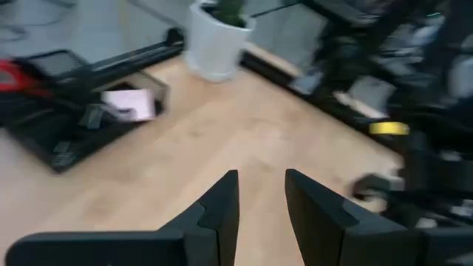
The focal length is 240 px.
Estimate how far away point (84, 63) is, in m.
0.326
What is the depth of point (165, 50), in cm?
58.0
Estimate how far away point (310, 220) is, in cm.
7.7
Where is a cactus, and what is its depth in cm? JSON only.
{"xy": [227, 13], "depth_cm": 49.2}
